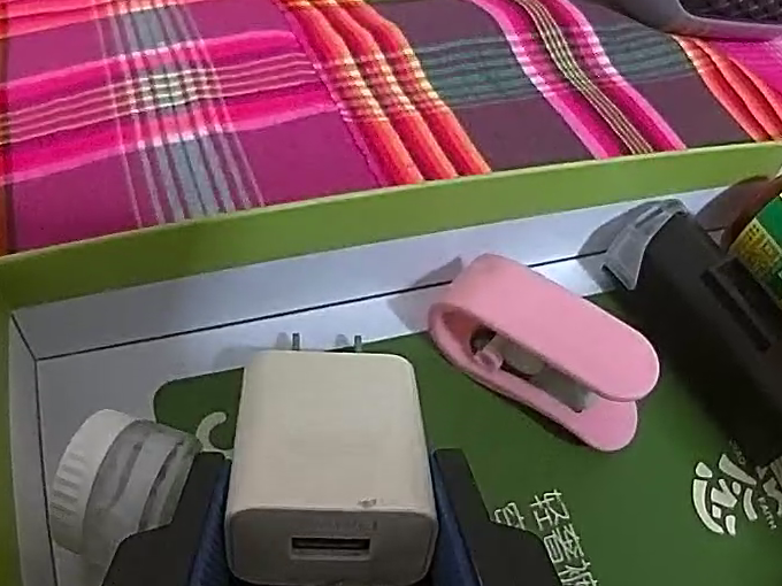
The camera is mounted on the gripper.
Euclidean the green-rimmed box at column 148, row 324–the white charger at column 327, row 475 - 0.06 m
